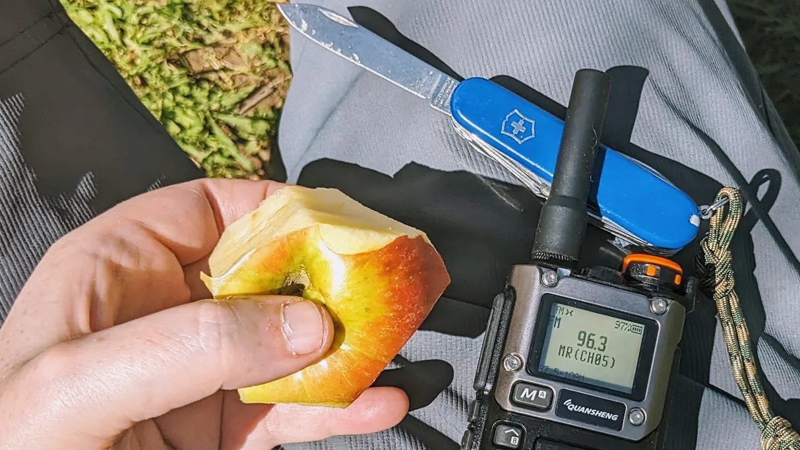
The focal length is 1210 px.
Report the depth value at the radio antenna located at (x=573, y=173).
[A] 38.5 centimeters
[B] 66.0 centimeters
A
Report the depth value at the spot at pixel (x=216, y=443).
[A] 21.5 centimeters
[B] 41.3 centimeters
B
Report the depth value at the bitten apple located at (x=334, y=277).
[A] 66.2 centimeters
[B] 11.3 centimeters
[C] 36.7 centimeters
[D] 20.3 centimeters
C
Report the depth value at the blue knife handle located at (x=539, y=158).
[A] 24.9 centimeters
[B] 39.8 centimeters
B
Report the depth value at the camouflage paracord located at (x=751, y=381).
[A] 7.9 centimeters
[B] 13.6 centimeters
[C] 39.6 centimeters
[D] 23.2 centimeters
C
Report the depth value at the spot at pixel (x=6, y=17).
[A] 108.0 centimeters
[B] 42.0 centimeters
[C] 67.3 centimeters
B
